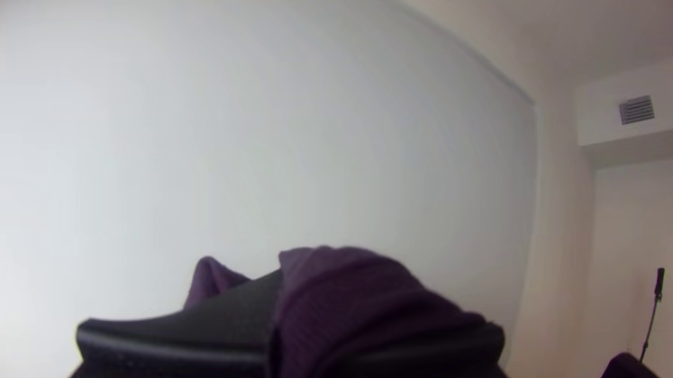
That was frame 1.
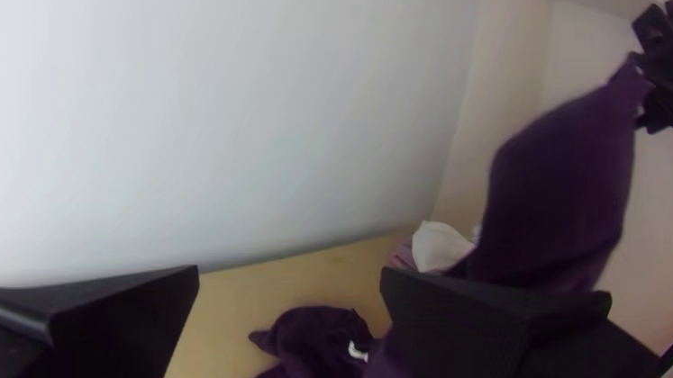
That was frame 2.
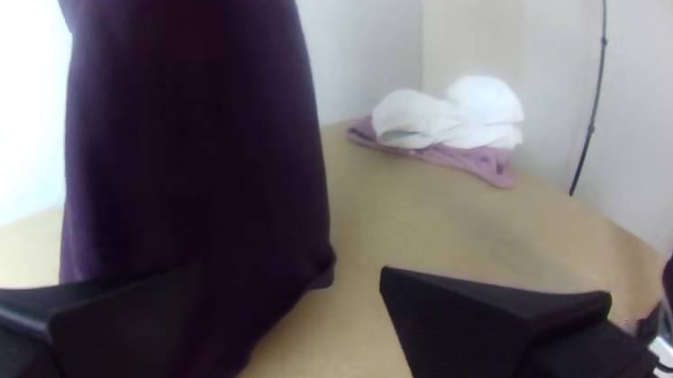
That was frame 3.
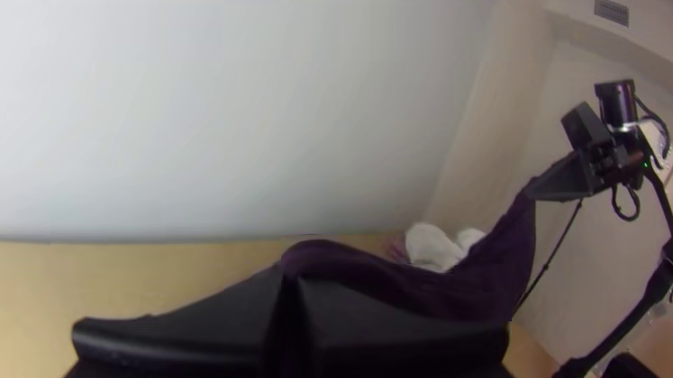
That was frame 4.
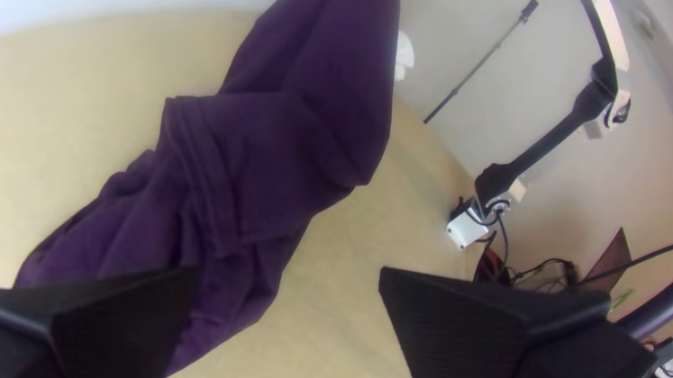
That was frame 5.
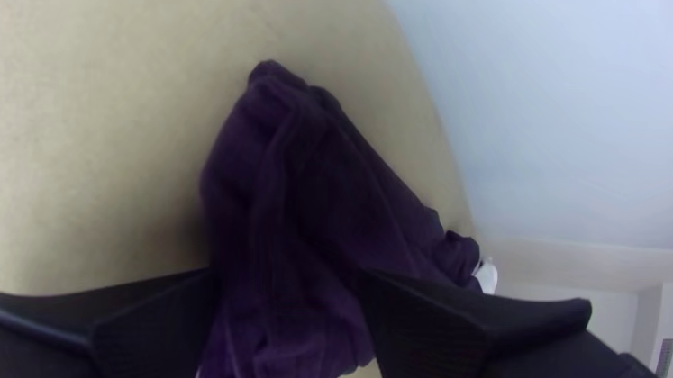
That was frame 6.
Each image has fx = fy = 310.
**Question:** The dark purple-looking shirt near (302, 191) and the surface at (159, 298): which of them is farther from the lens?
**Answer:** The dark purple-looking shirt near (302, 191).

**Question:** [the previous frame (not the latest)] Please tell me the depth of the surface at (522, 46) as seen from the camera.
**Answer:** Close to 43.1 inches.

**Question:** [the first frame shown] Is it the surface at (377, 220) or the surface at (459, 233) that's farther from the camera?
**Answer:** The surface at (459, 233), I'd say.

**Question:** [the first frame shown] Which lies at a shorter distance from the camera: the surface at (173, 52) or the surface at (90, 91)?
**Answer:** The closer one is the surface at (90, 91).

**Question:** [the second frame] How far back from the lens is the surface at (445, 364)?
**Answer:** Estimated at 2.7 inches.

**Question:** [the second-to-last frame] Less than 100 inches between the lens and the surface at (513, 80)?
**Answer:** Yes.

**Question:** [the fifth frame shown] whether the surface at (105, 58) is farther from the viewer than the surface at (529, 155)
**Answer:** No.

